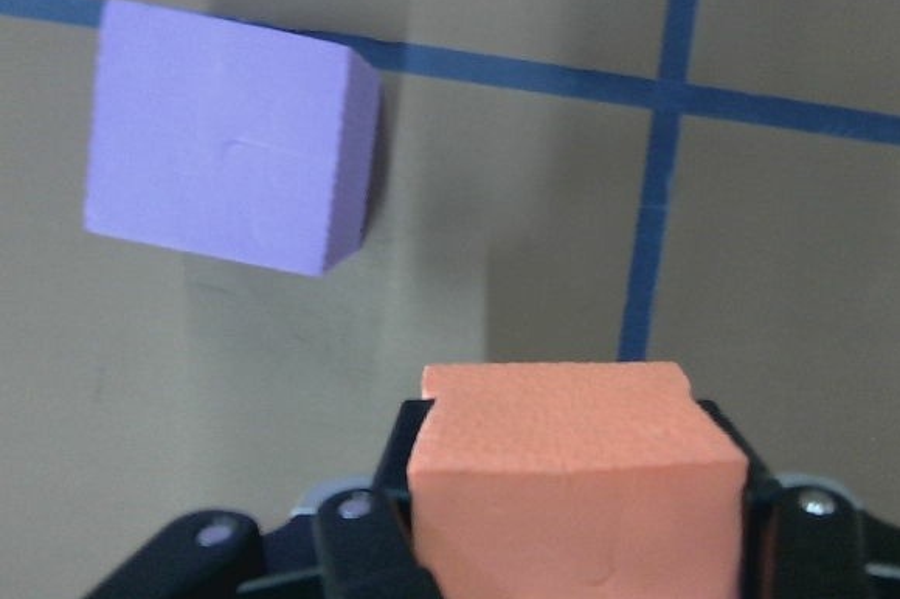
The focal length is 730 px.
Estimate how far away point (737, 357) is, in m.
0.252
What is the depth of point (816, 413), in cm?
25.6
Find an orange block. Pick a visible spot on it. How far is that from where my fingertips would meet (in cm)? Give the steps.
Where the fingertips would meet: at (561, 437), depth ~ 15.9 cm
Orange block: at (578, 488), depth ~ 11.3 cm
Forward = object depth - fingertip depth = 11.3 - 15.9 = -4.6 cm
Right of the fingertips ~ -0.1 cm
Down from the fingertips ~ -0.3 cm
Distance = sqrt(forward**2 + right**2 + down**2) = sqrt((-4.6)**2 + (-0.1)**2 + (-0.3)**2) = 4.6 cm
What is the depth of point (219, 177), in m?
0.179
